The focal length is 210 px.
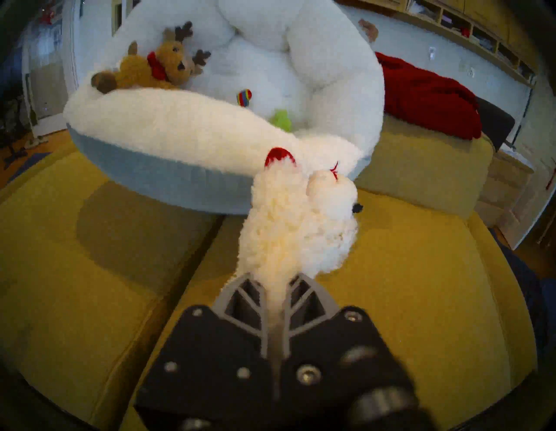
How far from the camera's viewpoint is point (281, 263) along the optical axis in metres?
0.110

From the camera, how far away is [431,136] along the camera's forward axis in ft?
1.519

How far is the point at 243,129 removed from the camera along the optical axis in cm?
23.7

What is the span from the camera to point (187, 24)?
0.302m

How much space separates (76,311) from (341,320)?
12.50 inches

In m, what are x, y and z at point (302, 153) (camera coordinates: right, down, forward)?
(0.034, -0.075, 0.258)

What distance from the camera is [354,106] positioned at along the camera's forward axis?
0.318 metres

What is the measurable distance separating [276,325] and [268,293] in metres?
0.015

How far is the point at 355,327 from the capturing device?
0.069 meters

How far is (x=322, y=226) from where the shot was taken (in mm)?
119

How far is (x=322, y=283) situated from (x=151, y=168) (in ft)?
0.837

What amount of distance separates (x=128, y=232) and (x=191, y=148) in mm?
203

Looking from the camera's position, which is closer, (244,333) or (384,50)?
(244,333)

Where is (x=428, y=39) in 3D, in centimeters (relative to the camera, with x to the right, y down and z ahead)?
(121.3, -137.3, 128.9)

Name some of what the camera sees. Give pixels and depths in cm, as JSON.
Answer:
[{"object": "fluffy white animal", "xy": [298, 229], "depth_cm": 11.6}]

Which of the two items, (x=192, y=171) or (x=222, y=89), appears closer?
(x=192, y=171)

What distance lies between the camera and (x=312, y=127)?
391 millimetres

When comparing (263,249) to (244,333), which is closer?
(244,333)
